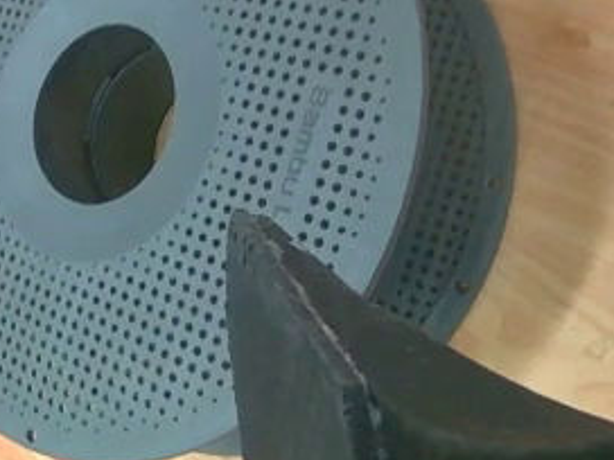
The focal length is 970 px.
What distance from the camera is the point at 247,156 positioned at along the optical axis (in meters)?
0.252

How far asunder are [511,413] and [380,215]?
15.7 centimetres

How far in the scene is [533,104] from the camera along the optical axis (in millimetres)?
289

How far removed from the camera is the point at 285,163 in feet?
0.810

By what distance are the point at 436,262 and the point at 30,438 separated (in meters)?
0.126

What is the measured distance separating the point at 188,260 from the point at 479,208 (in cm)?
8.6

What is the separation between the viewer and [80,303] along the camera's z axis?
272mm

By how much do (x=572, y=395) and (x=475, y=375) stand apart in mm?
197

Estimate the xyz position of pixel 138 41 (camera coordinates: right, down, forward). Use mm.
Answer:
(-51, -57, 288)

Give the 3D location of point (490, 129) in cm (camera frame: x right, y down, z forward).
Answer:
(5.0, -2.9, 29.0)

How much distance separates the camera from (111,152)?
0.992ft

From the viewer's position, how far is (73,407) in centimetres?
26.9

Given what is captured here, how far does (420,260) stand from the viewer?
0.946 feet

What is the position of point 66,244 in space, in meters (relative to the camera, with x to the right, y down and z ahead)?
(-0.070, 0.005, 0.277)

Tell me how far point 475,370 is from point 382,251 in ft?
0.460

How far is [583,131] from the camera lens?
0.283 meters

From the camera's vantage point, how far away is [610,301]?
0.275 m
